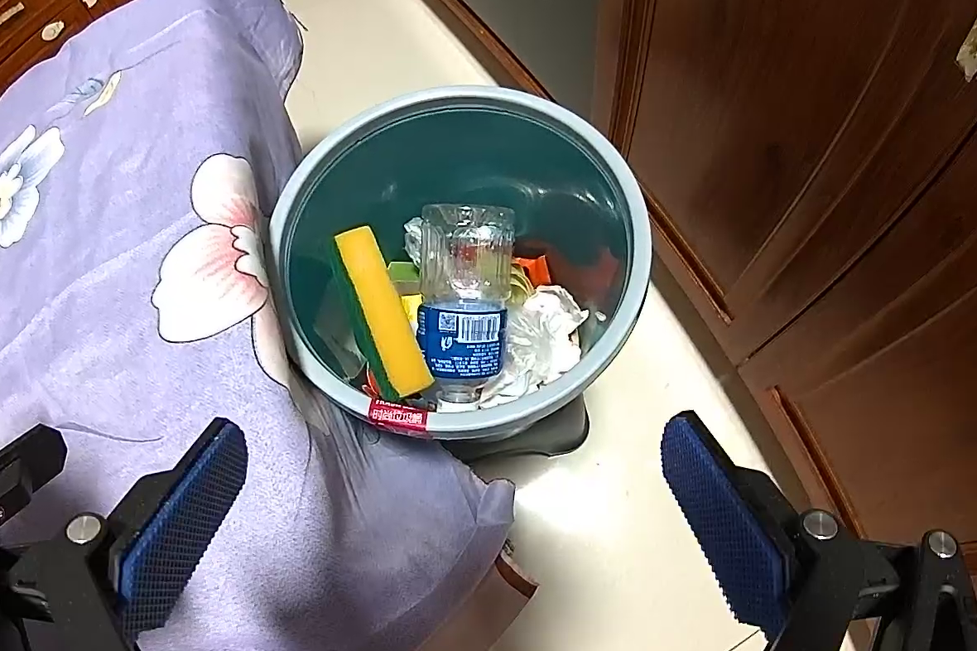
(1) If the arm swaps the places of the sponge at pixel (381,325) and the white tissue at pixel (542,348), which way does the sponge at pixel (381,325) travel in the image, right or left?
Solution: Right.
(2) To shift a zoomed-in viewing window from the white tissue at pixel (542,348) over to the sponge at pixel (381,325), would the window move left or right?
Solution: Left.
